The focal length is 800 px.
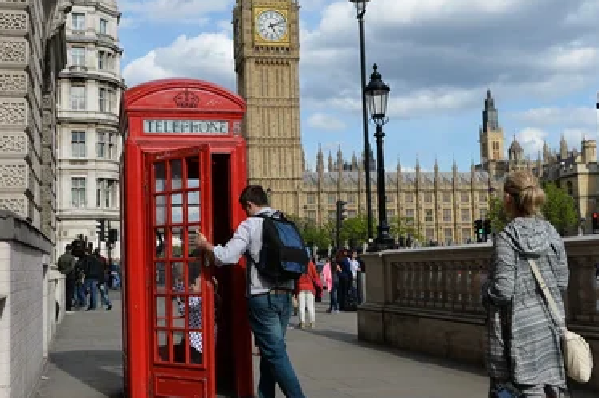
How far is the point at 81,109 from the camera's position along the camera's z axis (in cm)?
5143

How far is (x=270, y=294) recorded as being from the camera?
6661 mm

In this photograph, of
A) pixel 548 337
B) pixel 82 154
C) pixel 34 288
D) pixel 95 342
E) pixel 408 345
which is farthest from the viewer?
pixel 82 154

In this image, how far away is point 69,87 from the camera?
166ft

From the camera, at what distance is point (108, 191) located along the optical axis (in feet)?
175

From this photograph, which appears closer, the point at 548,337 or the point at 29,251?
the point at 548,337

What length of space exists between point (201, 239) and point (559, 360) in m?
3.04

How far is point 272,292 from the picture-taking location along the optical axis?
6.66 metres

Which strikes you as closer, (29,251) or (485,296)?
(485,296)

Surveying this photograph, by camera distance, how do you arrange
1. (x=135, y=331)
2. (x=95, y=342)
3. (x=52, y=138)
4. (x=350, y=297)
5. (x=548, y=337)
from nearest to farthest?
(x=548, y=337)
(x=135, y=331)
(x=95, y=342)
(x=52, y=138)
(x=350, y=297)

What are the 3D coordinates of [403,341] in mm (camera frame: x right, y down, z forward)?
(1523, 2073, 11641)

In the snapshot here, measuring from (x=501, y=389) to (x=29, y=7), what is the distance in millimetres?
7740

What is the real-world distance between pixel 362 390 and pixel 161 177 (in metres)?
3.05

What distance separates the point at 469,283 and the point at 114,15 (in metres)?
48.8

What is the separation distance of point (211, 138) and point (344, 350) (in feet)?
18.5

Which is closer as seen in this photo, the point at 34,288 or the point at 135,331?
the point at 135,331

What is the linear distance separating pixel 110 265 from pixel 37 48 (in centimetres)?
2211

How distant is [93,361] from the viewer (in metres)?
11.1

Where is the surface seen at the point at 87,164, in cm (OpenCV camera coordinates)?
(-1363, -222, 5146)

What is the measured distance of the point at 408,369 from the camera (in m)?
9.61

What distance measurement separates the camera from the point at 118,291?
132ft

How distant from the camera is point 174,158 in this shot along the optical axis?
6876 millimetres

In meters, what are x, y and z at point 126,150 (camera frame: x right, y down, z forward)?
(-1.59, -0.45, 7.31)
